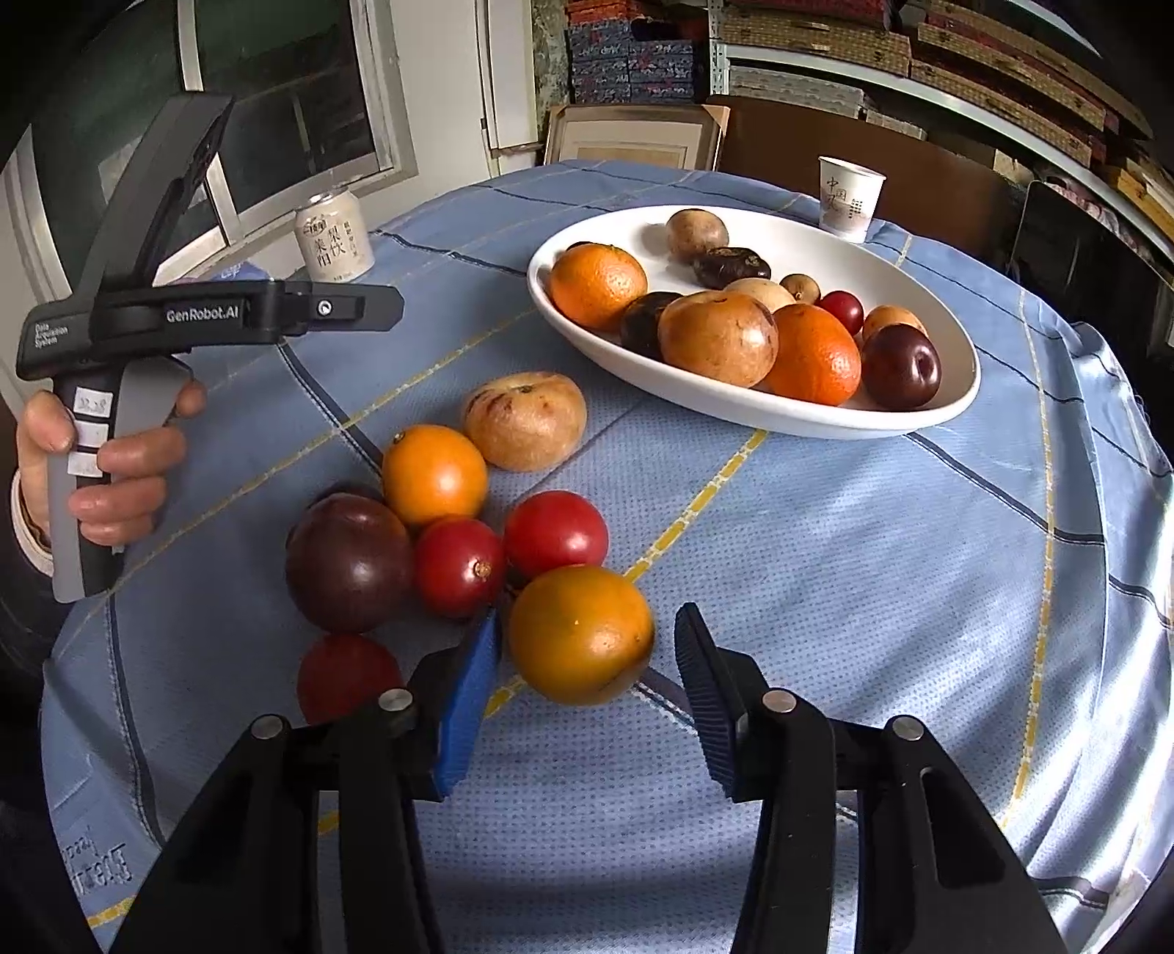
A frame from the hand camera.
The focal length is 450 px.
* **more distant: the yellow-orange fruit at (580, 635) or the tan fruit at (525, 419):** the tan fruit
* **true width of the tan fruit at (525, 419):** 0.046 m
* **d(the tan fruit at (525, 419), the dark purple fruit at (349, 562)):** 0.075 m
